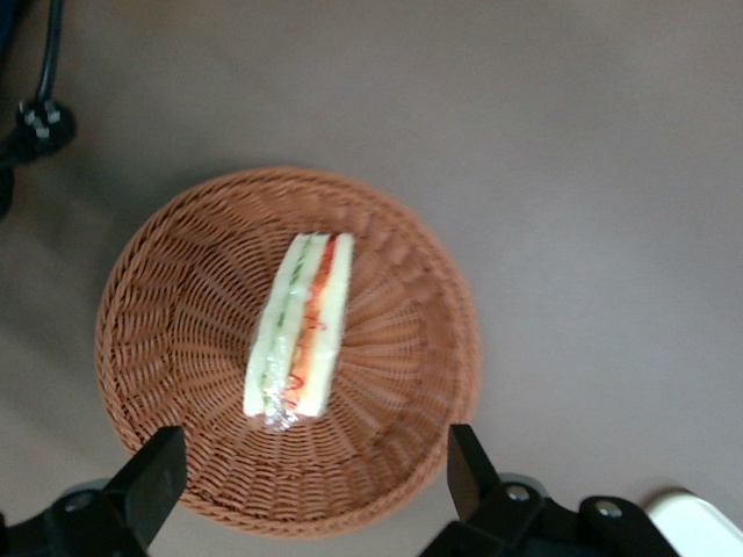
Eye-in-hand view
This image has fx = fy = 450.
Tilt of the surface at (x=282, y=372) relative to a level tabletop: 19 degrees
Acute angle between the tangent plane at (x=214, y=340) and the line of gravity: 87 degrees
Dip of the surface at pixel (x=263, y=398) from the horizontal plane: 9 degrees
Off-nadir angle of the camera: 7 degrees
